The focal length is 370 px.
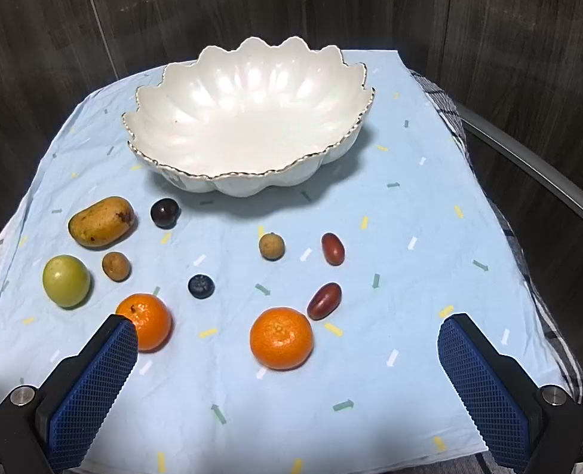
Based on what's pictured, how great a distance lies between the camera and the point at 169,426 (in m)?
0.234

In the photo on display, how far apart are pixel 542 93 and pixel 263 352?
1.529 ft

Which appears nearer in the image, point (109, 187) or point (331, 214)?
point (331, 214)

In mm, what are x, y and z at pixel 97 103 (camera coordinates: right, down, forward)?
(-320, -215, 515)

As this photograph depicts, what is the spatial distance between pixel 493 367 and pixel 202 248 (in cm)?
29.1

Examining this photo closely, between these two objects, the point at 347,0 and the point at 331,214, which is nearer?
the point at 331,214

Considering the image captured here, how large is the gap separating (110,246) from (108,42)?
44.2 cm

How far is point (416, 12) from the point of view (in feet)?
1.596

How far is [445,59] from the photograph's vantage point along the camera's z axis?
0.496 m

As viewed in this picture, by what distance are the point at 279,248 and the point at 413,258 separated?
11.7 centimetres

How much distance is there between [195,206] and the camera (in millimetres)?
369

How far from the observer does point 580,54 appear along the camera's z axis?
0.976 ft

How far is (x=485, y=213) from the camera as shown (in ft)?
1.060

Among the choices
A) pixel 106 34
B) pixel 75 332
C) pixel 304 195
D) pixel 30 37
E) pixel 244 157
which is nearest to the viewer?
pixel 75 332

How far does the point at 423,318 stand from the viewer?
27.3 cm

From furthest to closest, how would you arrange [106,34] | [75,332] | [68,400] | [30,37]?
1. [106,34]
2. [30,37]
3. [75,332]
4. [68,400]

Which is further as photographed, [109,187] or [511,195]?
[511,195]

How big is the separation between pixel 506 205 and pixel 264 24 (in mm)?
610

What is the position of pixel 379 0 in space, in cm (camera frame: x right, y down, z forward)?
(15.8, -41.1, 53.6)

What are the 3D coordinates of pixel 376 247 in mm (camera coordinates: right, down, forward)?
(75, 10, 320)

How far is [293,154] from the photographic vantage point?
1.310ft

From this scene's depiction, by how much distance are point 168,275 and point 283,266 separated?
104 millimetres

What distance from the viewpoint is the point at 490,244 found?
0.303m
